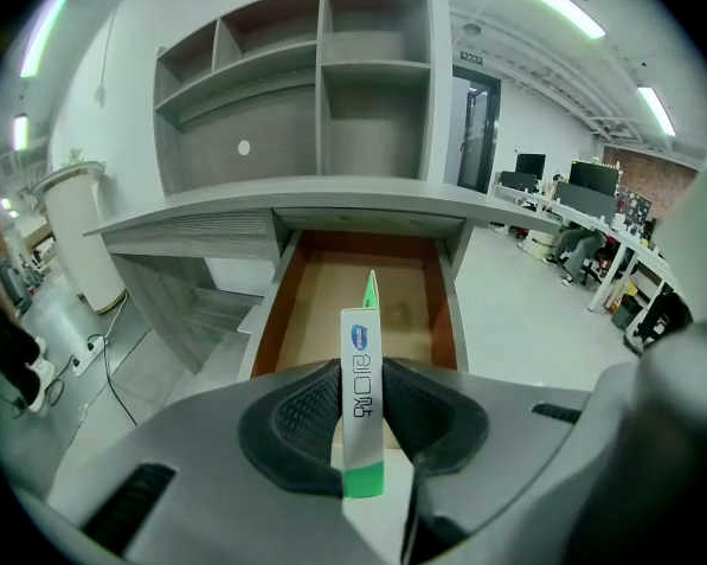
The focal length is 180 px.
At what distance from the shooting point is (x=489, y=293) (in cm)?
125.8

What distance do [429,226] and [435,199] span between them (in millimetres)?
77

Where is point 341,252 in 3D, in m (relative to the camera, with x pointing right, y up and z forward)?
(-0.019, 0.047, 0.279)

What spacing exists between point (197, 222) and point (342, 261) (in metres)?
0.218

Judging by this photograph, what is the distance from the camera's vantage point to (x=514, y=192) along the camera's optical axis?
2.057 meters

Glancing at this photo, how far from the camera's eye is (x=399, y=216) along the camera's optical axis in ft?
0.578

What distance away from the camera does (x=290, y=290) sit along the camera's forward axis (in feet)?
0.700

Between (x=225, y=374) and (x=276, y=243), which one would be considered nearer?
(x=276, y=243)

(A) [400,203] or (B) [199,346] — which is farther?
(B) [199,346]

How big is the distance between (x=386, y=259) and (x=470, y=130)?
4.405m

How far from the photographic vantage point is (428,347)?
0.647 feet

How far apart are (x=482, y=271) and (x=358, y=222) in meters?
1.810

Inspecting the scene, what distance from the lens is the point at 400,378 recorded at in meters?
0.092

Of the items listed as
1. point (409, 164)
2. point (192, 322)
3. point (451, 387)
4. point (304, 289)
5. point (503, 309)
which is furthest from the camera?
point (503, 309)

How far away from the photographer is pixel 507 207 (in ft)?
0.426

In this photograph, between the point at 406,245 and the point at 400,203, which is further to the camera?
the point at 406,245

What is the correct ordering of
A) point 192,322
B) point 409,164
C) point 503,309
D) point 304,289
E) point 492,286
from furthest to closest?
point 492,286 > point 503,309 > point 192,322 > point 409,164 > point 304,289

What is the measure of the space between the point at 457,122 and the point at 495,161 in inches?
45.57

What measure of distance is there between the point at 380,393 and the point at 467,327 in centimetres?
114.8

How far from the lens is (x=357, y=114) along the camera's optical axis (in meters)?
0.384

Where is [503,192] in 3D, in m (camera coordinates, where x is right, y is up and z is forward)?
(2.629, 1.546, 2.344)

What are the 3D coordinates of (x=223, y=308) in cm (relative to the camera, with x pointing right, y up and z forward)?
(-52.3, -11.0, 62.7)

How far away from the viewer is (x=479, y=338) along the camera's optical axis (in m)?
0.930
